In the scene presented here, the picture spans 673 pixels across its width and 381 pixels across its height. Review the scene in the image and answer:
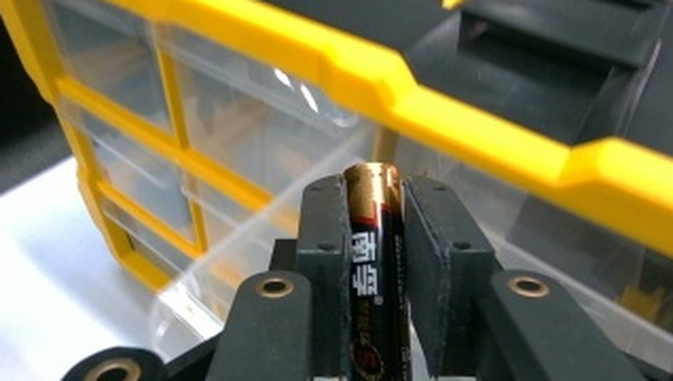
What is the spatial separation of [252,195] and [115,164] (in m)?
0.158

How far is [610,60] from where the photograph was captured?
6.38 inches

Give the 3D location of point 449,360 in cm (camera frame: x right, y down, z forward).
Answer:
(2.0, 3.0, 8.0)

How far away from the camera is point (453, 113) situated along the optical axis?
0.463ft

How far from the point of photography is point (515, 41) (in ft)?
0.579

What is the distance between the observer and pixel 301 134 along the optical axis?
0.193 metres

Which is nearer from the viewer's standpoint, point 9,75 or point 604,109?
point 604,109

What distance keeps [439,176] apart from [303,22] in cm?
7.3

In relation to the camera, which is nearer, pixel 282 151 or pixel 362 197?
pixel 362 197

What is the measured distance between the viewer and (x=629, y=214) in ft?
0.385

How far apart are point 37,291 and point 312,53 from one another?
41.6 cm

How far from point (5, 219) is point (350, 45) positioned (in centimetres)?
50.2

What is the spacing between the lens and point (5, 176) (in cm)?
132.7

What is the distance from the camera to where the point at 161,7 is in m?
0.188

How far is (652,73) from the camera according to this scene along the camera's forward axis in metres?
0.154

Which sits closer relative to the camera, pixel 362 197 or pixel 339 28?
pixel 362 197

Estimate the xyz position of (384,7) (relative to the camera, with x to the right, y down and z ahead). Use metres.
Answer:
(0.019, -0.072, 0.179)

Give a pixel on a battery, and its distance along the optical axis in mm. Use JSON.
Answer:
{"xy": [375, 276], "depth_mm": 95}
